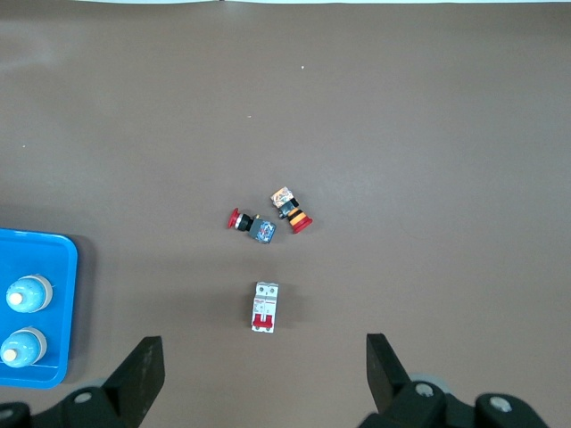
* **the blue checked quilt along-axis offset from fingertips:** No blue checked quilt visible.
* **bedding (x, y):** No bedding in this image.
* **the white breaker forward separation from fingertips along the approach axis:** 36.8 centimeters.
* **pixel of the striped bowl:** No striped bowl visible.
